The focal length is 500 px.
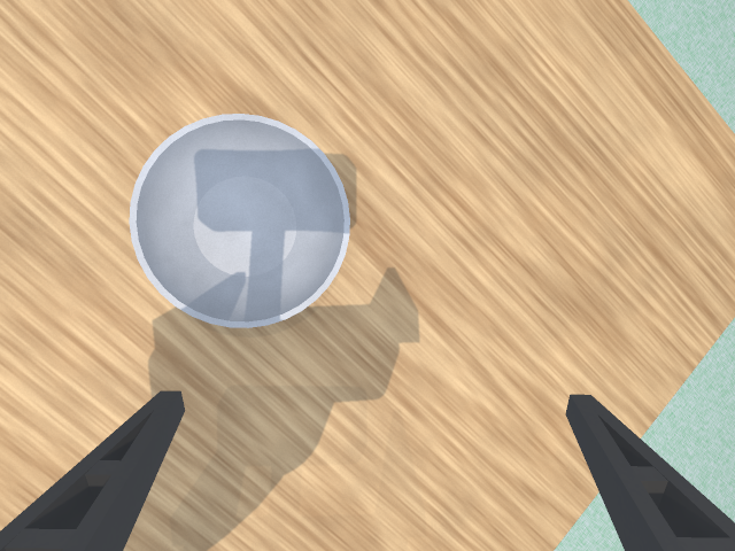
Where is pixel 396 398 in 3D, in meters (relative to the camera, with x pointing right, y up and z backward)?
(0.017, -0.072, -0.291)

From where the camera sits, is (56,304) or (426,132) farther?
(426,132)

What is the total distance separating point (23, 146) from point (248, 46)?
0.124m

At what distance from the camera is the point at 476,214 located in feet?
0.986

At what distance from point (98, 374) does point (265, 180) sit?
0.132 metres

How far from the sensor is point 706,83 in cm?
120.4

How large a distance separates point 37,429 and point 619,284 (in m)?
0.343

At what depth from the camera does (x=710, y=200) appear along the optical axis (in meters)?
0.337

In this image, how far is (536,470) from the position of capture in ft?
1.019

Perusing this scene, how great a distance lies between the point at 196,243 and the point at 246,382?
79 millimetres

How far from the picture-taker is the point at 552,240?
0.312 metres

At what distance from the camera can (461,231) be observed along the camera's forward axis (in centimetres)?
29.9

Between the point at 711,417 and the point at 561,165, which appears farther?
the point at 711,417

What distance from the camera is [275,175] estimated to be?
0.879 feet

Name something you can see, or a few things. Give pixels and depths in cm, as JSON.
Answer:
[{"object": "bowl", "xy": [239, 220], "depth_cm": 26.7}]

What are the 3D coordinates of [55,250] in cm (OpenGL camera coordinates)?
(-15.7, 1.2, -25.2)

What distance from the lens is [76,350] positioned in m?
0.254

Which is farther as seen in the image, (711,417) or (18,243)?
(711,417)
